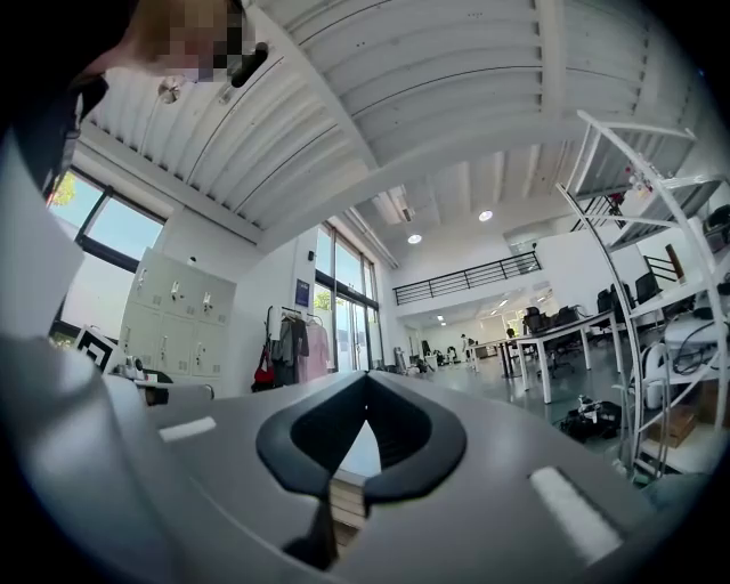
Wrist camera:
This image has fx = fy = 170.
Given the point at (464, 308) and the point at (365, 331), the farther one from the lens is the point at (464, 308).
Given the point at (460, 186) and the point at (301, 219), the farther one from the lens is the point at (460, 186).
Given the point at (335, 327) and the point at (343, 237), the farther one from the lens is the point at (343, 237).
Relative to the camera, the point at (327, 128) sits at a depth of 1.15m.
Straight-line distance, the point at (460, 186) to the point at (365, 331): 5.94m.
